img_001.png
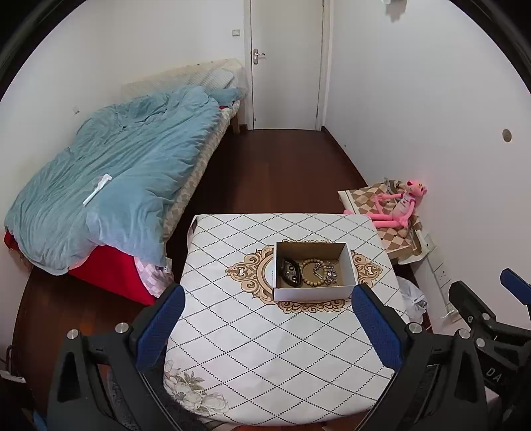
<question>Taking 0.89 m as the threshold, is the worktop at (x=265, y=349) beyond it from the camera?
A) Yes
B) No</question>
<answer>B)</answer>
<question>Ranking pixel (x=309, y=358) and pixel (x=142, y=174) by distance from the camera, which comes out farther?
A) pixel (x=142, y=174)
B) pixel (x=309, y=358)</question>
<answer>A)</answer>
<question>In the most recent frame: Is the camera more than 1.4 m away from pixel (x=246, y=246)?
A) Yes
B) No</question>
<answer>B)</answer>
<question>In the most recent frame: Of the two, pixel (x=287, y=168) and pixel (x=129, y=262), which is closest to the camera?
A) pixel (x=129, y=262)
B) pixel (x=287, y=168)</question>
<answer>A)</answer>
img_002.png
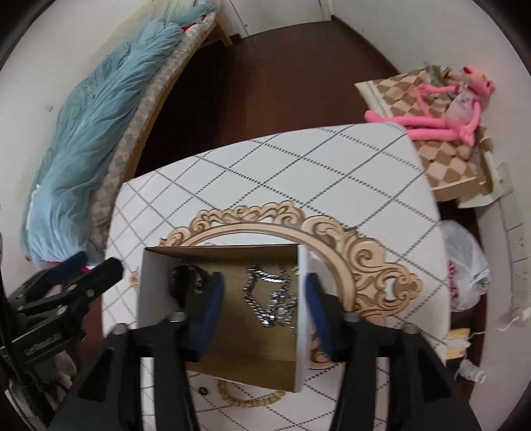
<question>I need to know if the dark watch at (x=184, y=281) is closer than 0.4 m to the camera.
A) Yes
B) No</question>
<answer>A)</answer>
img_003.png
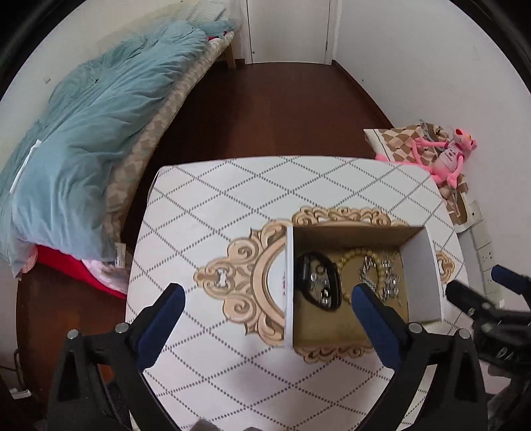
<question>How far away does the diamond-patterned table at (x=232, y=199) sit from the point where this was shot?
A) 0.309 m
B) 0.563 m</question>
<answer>A)</answer>
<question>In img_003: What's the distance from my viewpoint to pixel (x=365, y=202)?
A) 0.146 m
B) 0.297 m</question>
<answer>B)</answer>
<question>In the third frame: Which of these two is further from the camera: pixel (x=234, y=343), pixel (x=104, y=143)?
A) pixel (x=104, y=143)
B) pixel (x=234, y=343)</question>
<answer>A)</answer>
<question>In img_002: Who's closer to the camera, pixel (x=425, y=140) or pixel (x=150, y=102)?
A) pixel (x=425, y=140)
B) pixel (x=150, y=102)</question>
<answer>A)</answer>
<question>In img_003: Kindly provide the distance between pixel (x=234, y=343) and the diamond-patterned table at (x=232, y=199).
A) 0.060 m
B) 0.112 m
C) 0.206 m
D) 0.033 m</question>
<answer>C)</answer>
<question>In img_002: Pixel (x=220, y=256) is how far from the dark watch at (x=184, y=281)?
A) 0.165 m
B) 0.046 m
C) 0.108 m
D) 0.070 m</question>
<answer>D)</answer>
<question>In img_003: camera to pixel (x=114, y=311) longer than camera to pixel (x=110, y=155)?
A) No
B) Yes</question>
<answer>B)</answer>
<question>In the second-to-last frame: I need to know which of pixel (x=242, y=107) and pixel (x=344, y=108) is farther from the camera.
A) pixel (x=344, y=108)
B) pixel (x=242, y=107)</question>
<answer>B)</answer>
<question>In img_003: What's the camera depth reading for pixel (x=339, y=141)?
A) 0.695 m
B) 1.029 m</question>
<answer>B)</answer>
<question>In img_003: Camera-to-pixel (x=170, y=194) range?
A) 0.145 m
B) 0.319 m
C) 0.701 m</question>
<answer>B)</answer>
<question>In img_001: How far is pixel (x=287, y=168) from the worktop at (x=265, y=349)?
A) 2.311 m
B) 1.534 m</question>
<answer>B)</answer>
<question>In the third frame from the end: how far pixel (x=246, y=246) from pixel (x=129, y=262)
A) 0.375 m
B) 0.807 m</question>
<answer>A)</answer>
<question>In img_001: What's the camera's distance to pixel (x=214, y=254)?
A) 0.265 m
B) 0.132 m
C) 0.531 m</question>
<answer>C)</answer>
